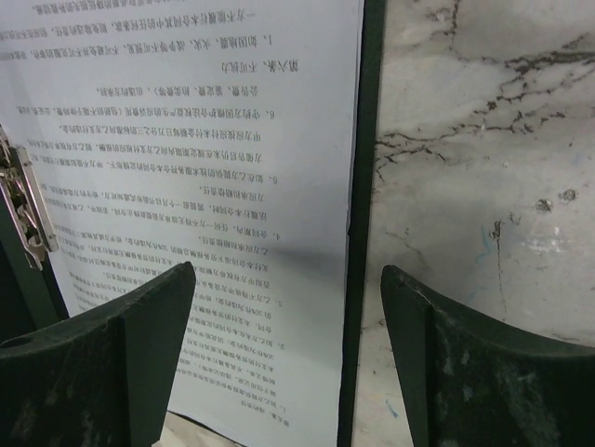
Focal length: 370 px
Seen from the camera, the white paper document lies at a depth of 6.3 inches.
